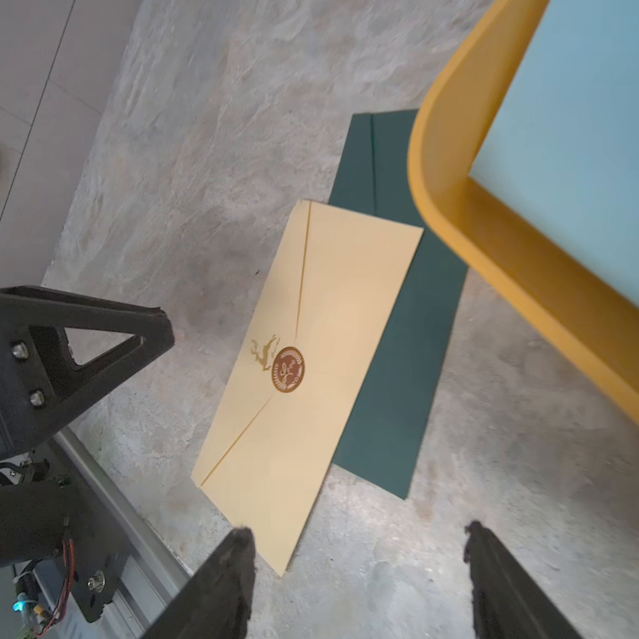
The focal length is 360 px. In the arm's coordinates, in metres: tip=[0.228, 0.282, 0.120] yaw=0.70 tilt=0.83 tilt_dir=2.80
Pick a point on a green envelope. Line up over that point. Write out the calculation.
Green envelope: pixel (381, 440)
Spot straight below the gripper: (460, 487)
Offset right in the image ~ -0.046 m
Offset up in the image ~ 0.021 m
Image right, in the arm's axes = (cos(yaw), sin(yaw)) = (cos(0.70), sin(0.70)) = (0.765, 0.644)
Image up, in the arm's axes = (-sin(yaw), cos(yaw)) = (-0.644, 0.765)
Move = offset right * image right + offset up * image up = -0.046 * (0.765, 0.644) + 0.021 * (-0.644, 0.765) = (-0.049, -0.014) m
Target = tip + move = (0.228, 0.282) + (-0.049, -0.014) = (0.179, 0.268) m
Distance to move = sqrt((-0.049)**2 + (-0.014)**2) = 0.051 m
Already lined up (within 0.02 m)? 0.051 >= 0.02, so no
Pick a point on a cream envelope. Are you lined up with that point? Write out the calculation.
Cream envelope: pixel (345, 254)
Spot straight below the gripper: (460, 487)
Offset right in the image ~ -0.071 m
Offset up in the image ~ 0.137 m
Image right, in the arm's axes = (cos(yaw), sin(yaw)) = (cos(0.70), sin(0.70)) = (0.765, 0.644)
Image up, in the arm's axes = (-sin(yaw), cos(yaw)) = (-0.644, 0.765)
Move = offset right * image right + offset up * image up = -0.071 * (0.765, 0.644) + 0.137 * (-0.644, 0.765) = (-0.143, 0.059) m
Target = tip + move = (0.228, 0.282) + (-0.143, 0.059) = (0.085, 0.341) m
Distance to move = sqrt((-0.143)**2 + 0.059**2) = 0.155 m
Lined up (within 0.02 m)? 0.155 >= 0.02, so no
